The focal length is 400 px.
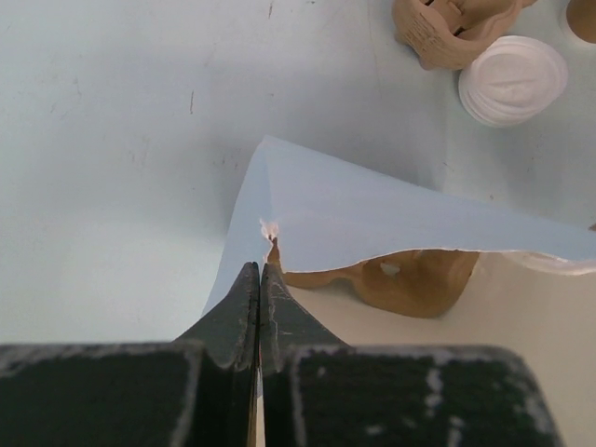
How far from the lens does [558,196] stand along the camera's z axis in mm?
470

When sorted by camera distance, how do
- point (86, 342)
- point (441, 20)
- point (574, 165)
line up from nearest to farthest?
point (86, 342) → point (441, 20) → point (574, 165)

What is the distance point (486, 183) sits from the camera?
45.6 cm

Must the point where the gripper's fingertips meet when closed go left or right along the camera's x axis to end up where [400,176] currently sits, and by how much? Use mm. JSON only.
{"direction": "right", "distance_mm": 123}

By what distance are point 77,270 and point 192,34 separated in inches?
10.67

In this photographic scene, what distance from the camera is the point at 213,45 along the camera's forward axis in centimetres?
42.3

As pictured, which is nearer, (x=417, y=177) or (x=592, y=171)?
(x=417, y=177)

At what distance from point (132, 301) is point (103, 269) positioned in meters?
0.041

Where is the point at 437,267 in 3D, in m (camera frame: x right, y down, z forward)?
(0.089, 0.029, 0.266)

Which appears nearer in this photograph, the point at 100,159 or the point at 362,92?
the point at 100,159

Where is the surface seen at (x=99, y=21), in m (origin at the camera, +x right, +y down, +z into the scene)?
(-0.210, -0.213, 0.403)

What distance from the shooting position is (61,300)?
1.161 feet

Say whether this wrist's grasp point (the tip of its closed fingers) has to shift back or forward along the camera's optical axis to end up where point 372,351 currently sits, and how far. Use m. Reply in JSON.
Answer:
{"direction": "back", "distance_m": 0.115}

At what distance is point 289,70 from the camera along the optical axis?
0.434 m

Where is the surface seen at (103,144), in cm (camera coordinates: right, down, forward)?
(-19.4, -7.9, 38.4)

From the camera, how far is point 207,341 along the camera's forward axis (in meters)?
0.078

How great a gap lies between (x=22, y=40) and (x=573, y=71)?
2.035 feet

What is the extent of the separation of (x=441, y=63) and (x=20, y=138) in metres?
0.432

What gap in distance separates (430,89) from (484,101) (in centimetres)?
5.8

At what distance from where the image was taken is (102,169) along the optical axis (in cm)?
38.0

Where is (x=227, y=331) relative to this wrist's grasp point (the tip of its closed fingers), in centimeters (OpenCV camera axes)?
(-0.1, 0.4, -6.6)

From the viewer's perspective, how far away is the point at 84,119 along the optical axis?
15.13 inches

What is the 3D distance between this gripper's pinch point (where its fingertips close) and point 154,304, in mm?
260

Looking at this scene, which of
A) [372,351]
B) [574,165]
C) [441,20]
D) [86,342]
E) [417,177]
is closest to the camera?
[372,351]

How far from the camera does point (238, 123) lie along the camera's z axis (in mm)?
414

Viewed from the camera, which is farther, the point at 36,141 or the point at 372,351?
the point at 36,141

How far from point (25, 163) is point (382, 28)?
1.338ft
